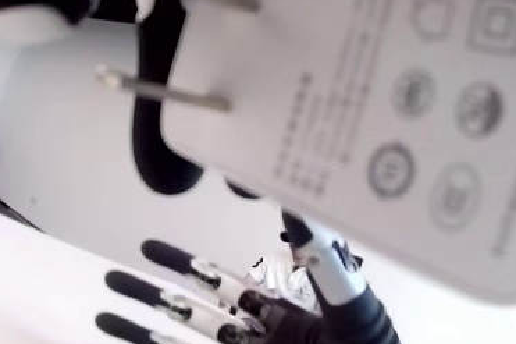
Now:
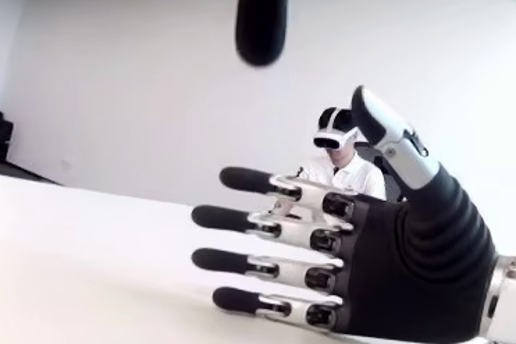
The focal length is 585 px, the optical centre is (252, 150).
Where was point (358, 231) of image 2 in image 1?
[268, 335]
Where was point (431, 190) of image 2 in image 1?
[351, 309]
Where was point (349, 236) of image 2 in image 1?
[259, 337]
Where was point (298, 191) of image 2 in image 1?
[217, 280]
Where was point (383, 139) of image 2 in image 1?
[307, 245]
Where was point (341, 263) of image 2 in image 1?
out of view
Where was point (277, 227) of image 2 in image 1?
[188, 311]
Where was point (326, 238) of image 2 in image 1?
[234, 334]
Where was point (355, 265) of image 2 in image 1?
out of view
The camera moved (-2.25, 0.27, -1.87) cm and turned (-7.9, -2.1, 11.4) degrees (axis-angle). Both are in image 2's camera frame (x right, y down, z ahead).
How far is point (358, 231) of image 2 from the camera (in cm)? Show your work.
Match in image 1: (268, 335)
Lens distortion: too large to triangulate
Depth by eye ≈ 30.2 cm
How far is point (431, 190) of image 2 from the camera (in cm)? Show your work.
Match in image 1: (351, 309)
Lens distortion: too large to triangulate
Depth by eye ≈ 24.9 cm
